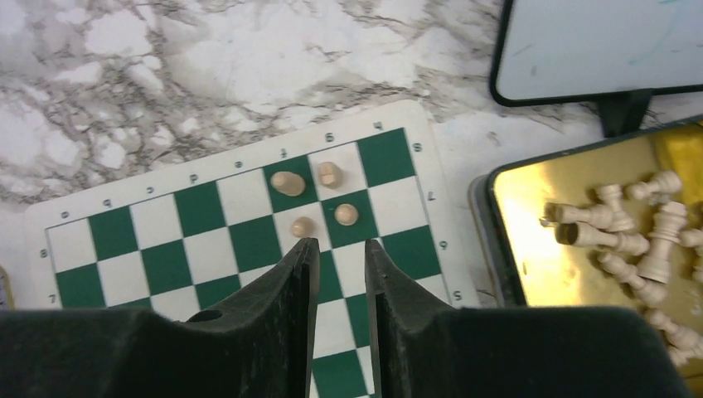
TCP lateral offset to the board at pixel <159, 240> (cm)	left 14.6
Euclidean distance to the pale beige pawn at pixel <286, 182> from fingertips (cm)	10.3
